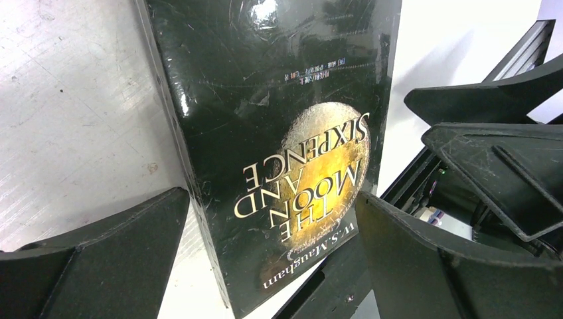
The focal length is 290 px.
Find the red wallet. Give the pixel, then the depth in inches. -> I can't tell, because I don't see any red wallet.
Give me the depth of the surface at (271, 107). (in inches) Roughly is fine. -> It's about 6 inches away.
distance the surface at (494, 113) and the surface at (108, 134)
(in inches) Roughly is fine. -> ~10 inches
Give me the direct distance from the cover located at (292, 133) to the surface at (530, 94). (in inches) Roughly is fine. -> About 7 inches apart.
